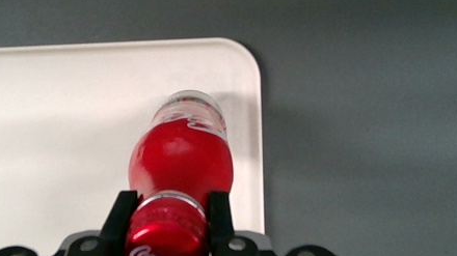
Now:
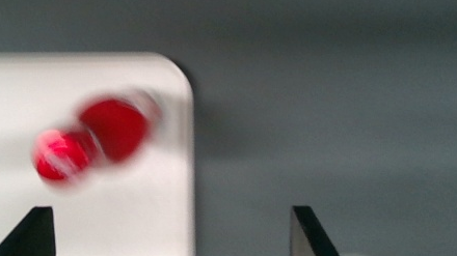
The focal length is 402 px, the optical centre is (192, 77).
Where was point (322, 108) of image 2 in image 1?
[416, 94]
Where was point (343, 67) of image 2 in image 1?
[440, 47]
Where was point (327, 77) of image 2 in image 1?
[422, 58]
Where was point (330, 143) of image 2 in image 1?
[426, 134]
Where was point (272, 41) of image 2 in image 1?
[356, 20]
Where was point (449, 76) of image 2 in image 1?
out of view
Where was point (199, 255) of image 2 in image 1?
out of view
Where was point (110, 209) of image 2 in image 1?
hidden
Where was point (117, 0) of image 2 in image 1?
out of view
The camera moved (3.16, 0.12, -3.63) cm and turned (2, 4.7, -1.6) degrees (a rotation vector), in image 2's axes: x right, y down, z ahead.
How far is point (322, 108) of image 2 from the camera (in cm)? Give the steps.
In image 1: (416, 94)
Lens distortion: small
Without the rotation = (416, 94) rotated by (-2, -4.7, 1.6) degrees = (374, 113)
Disparity in x = 374 - 322 = 52 px
Pixels from centre = 374 - 192 = 182 px
Depth = (focal length × move right - pixels from centre × move ahead) / disparity = (402 × 3.16 - 182 × (-3.63)) / 52 = (1270.32 - (-660.66)) / 52 = 1930.98 / 52 = 37.1 cm
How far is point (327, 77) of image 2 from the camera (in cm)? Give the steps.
In image 1: (422, 58)
Lens distortion: small
Without the rotation = (422, 58) rotated by (-2, -4.7, 1.6) degrees = (380, 78)
Disparity in x = 380 - 327 = 53 px
Pixels from centre = 380 - 192 = 188 px
Depth = (focal length × move right - pixels from centre × move ahead) / disparity = (402 × 3.16 - 188 × (-3.63)) / 53 = (1270.32 - (-682.44)) / 53 = 1952.76 / 53 = 36.8 cm
